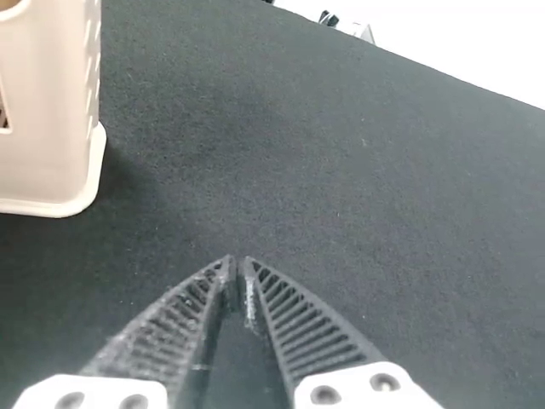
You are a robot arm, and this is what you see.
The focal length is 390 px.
Operator: Report the depth value at the point at x=265, y=386. Tell me briefly.
Robot: Maybe 17.2cm.
Operator: Quick one: depth of the point at x=445, y=377? Tell me briefly.
Robot: Estimated at 20.2cm.
Operator: How far off is the point at x=489, y=310 from the point at x=445, y=377? Tell me briefly.
Robot: Roughly 6.0cm.
